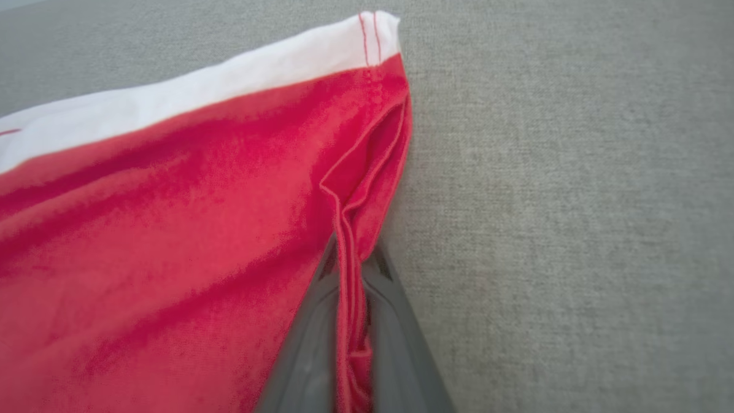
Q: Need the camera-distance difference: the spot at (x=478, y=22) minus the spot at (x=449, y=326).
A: ~6.1 cm
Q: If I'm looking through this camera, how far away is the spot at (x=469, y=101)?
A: ~12.5 cm
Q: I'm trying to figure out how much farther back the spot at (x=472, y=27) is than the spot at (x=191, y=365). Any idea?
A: ~5.9 cm
